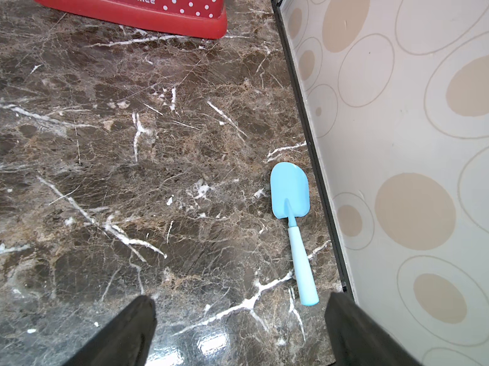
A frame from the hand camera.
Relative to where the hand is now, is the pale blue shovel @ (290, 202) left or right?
Right.
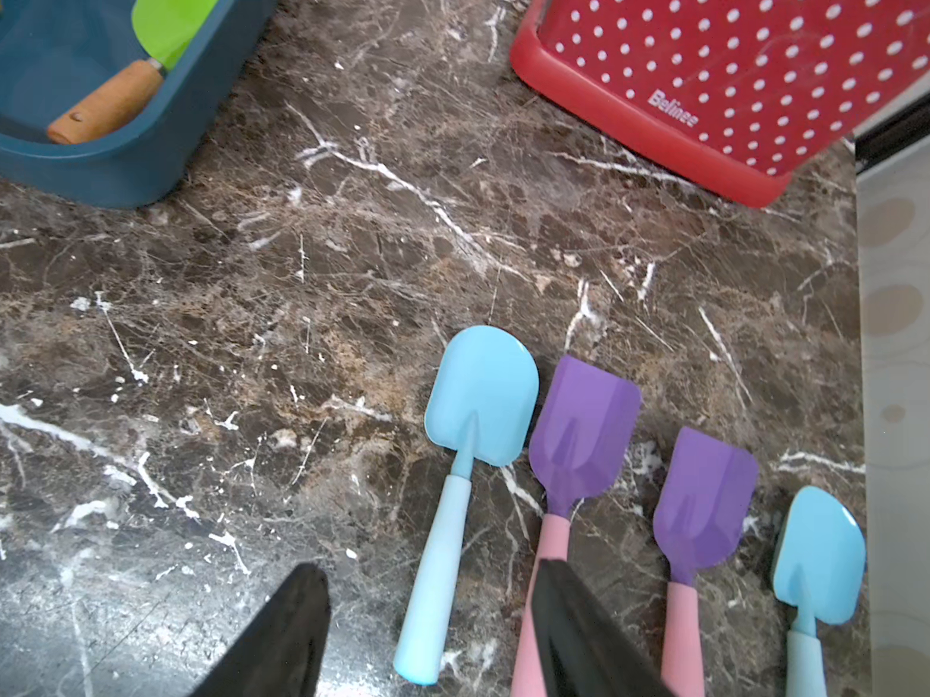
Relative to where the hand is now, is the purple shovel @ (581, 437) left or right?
Right.
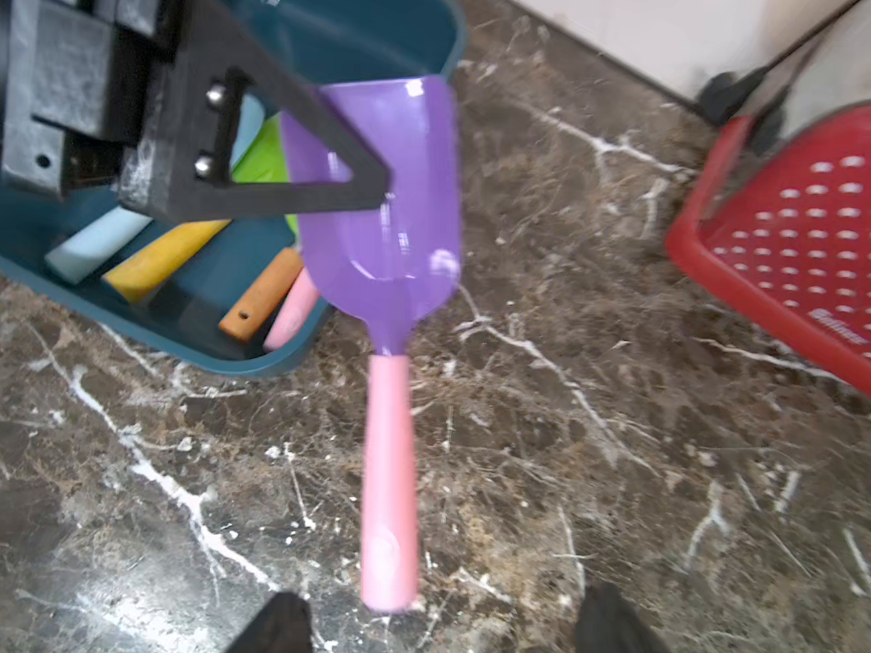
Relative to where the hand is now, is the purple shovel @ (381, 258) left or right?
Left.
